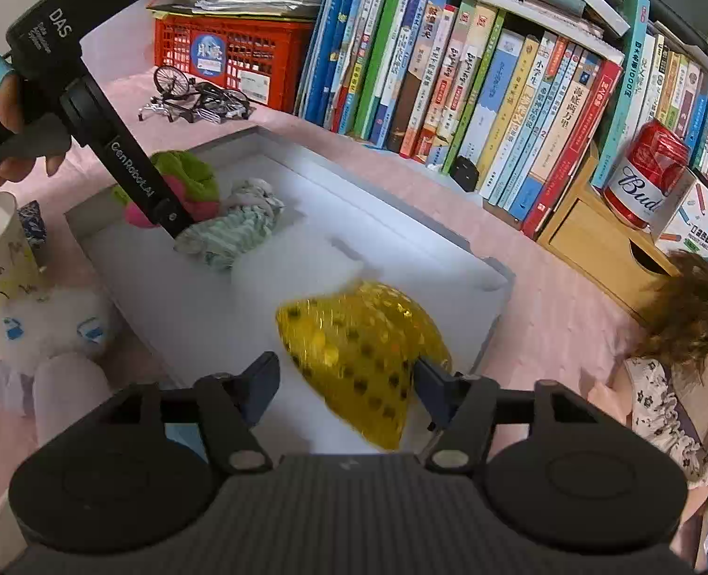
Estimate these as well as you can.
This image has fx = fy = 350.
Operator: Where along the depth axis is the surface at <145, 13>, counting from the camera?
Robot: roughly 0.407 meters
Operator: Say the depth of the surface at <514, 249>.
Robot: roughly 0.341 meters
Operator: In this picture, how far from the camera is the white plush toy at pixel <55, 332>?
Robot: roughly 0.123 meters
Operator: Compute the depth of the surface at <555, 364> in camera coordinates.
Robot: roughly 0.252 meters
